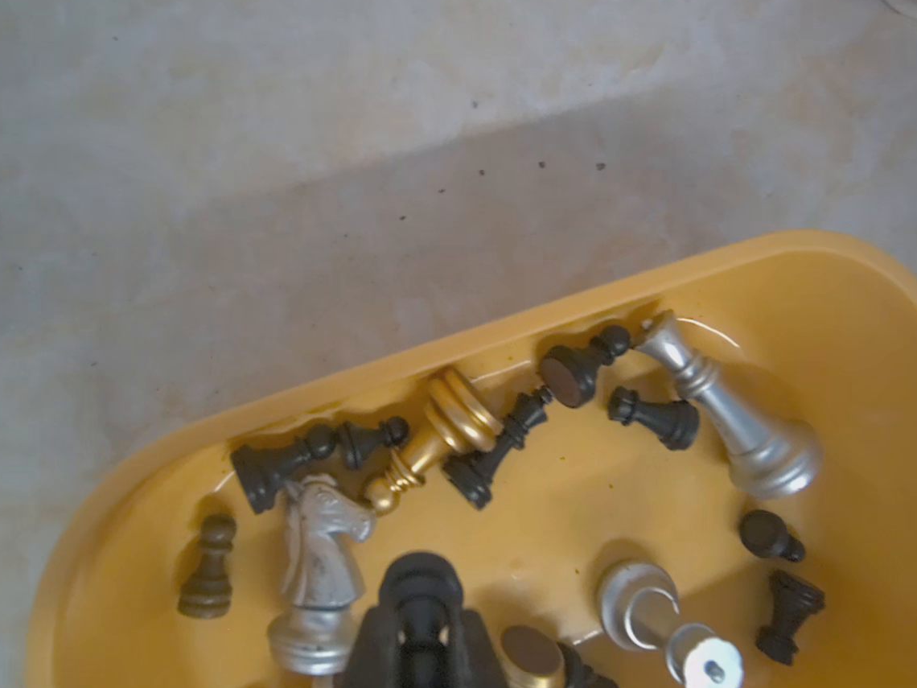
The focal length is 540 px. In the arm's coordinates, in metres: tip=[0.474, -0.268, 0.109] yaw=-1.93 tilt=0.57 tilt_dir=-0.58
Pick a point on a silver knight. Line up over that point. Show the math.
Silver knight: pixel (322, 562)
Going straight down, the gripper lands at: (402, 618)
Offset right in the picture ≈ -0.014 m
Offset up in the picture ≈ -0.016 m (measured parallel to the ground, though from here the point appears above the landing spot)
Picture right, in the arm's axes = (cos(yaw), sin(yaw)) = (cos(-1.93), sin(-1.93)) = (-0.352, -0.936)
Picture up, in the arm's axes = (-sin(yaw), cos(yaw)) = (0.936, -0.352)
Move = offset right * picture right + offset up * picture up = -0.014 * (-0.352, -0.936) + (-0.016) * (0.936, -0.352) = (-0.010, 0.019) m
Target = tip + move = (0.474, -0.268) + (-0.010, 0.019) = (0.464, -0.249) m
Length of the move = sqrt((-0.010)^2 + 0.019^2) = 0.021 m
Lined up already (within 0.02 m)? 0.021 >= 0.02, so no
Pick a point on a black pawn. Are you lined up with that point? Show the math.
Black pawn: pixel (419, 574)
Going straight down, the gripper lands at: (402, 618)
Offset right in the picture ≈ 0.003 m
Offset up in the picture ≈ 0.006 m
Picture right, in the arm's axes = (cos(yaw), sin(yaw)) = (cos(-1.93), sin(-1.93)) = (-0.352, -0.936)
Picture up, in the arm's axes = (-sin(yaw), cos(yaw)) = (0.936, -0.352)
Move = offset right * picture right + offset up * picture up = 0.003 * (-0.352, -0.936) + 0.006 * (0.936, -0.352) = (0.005, -0.005) m
Target = tip + move = (0.474, -0.268) + (0.005, -0.005) = (0.479, -0.273) m
Length of the move = sqrt(0.005^2 + (-0.005)^2) = 0.007 m
Lined up (within 0.02 m)? 0.007 < 0.02, so yes
